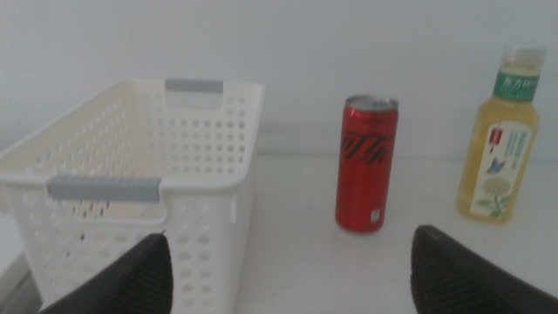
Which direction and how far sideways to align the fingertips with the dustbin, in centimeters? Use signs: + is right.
-10.5

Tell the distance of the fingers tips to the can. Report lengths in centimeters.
29.5

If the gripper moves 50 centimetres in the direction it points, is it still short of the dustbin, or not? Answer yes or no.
No.

